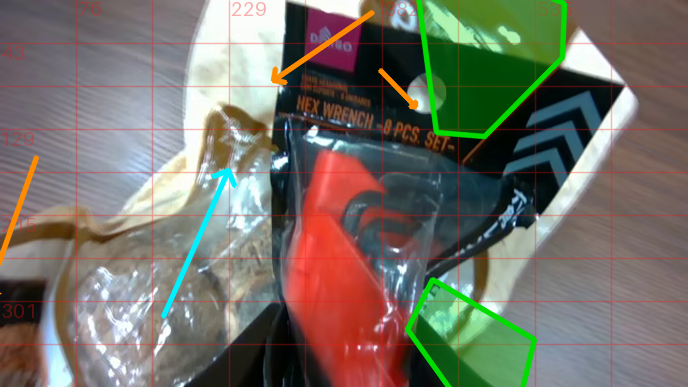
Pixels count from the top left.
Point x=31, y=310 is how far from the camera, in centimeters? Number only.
11.2
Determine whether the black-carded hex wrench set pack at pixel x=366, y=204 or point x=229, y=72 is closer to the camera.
black-carded hex wrench set pack at pixel x=366, y=204
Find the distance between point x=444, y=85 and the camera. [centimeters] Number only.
8.6
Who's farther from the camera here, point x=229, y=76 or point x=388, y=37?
point x=229, y=76
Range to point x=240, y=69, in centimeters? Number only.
12.8
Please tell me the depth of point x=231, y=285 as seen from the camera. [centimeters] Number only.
12.1
